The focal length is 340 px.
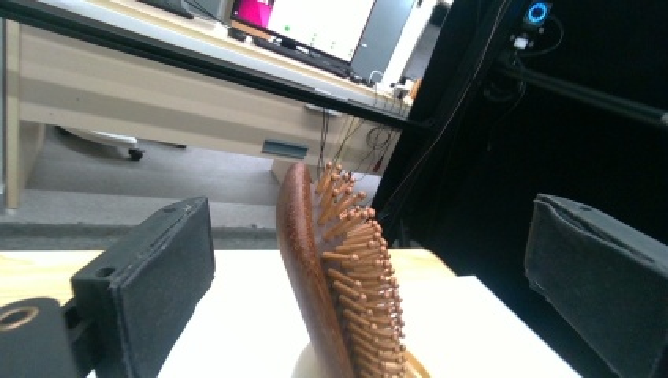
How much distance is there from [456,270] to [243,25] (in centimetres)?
141.6

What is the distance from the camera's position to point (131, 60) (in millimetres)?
1083

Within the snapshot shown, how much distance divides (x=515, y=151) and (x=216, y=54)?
1.173 meters

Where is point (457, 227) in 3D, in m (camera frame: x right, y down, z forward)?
(0.547, 0.171, 1.520)

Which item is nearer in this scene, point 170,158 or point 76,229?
point 76,229

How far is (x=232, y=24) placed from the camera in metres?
1.470

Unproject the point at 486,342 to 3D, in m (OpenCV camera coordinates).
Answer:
(0.193, 0.196, 0.435)

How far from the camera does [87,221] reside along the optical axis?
1208 mm

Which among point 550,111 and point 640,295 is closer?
point 640,295

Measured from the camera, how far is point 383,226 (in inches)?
60.78

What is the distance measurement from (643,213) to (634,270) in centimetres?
124.5

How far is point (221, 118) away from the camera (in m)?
1.324

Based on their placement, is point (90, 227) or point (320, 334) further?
point (90, 227)

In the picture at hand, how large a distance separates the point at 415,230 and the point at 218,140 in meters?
0.954

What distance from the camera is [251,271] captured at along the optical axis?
15.74 inches

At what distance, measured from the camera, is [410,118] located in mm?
1358

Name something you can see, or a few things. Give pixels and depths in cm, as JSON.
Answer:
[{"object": "brush", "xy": [334, 276], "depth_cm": 12.2}]

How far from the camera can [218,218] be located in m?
1.519
